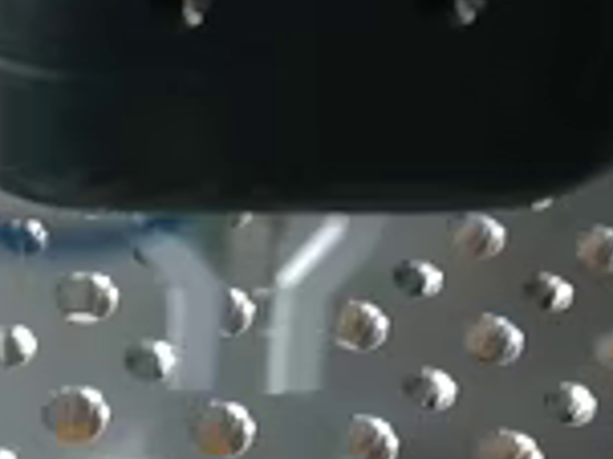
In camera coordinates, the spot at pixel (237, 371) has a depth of 0.170 metres.
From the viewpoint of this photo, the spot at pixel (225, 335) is 0.174 metres away.
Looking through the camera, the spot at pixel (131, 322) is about 0.172 metres away.
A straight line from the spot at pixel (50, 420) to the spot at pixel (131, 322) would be 0.019 metres long.
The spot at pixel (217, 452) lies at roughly 0.162 metres from the camera.
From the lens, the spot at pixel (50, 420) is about 0.162 metres away.
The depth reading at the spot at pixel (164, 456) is 0.160 metres.
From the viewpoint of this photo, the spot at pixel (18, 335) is 0.167 metres away.
